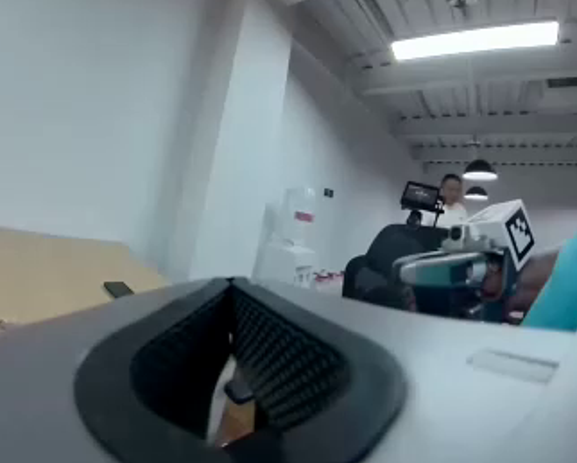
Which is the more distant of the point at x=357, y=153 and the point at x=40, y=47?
point at x=357, y=153
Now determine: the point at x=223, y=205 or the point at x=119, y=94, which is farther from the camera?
point at x=223, y=205
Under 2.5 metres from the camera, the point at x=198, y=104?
Yes
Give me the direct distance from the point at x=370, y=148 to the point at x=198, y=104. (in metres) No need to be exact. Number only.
3.0
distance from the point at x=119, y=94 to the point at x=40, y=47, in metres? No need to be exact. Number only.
0.5
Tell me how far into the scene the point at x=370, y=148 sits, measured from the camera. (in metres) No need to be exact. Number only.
3.8
